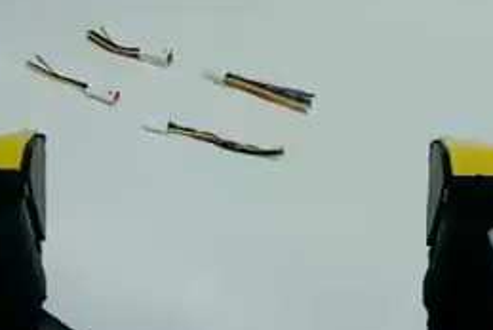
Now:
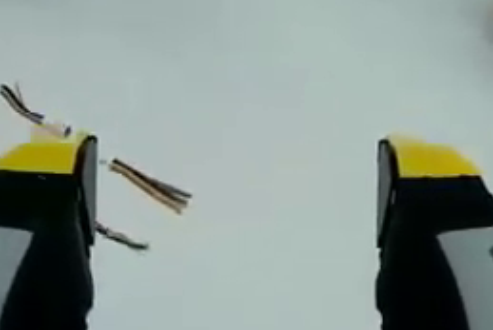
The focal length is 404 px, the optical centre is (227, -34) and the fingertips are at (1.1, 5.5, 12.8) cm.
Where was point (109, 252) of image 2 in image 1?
[236, 165]
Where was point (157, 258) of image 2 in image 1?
[286, 162]
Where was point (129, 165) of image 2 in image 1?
[243, 77]
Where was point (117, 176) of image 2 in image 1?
[232, 90]
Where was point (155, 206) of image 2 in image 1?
[279, 111]
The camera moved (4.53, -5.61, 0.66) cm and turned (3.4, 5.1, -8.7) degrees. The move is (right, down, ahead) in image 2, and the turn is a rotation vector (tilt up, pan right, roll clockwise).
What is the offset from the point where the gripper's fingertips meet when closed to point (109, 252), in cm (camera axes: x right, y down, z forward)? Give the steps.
Same point in image 1: (236, 165)
Lens distortion: too large to triangulate
Depth ≈ 21.2 cm
Right of the camera ≈ -8.0 cm
Down from the camera ≈ 19.2 cm
From the fingertips = (right, down, depth) - fingertips = (-8.0, 19.2, 21.2) - (1.1, 5.5, 12.8) = (-9.1, 13.7, 8.4) cm
If I closed now, would that point be between the fingertips? no
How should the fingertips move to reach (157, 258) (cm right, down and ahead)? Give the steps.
Same point in image 1: (286, 162)
Lens distortion: too large to triangulate
Depth ≈ 21.4 cm
Right of the camera ≈ -4.7 cm
Down from the camera ≈ 19.4 cm
From the fingertips = (right, down, depth) - fingertips = (-4.7, 19.4, 21.4) - (1.1, 5.5, 12.8) = (-5.8, 13.9, 8.6) cm
If I closed now, would that point be between the fingertips? no
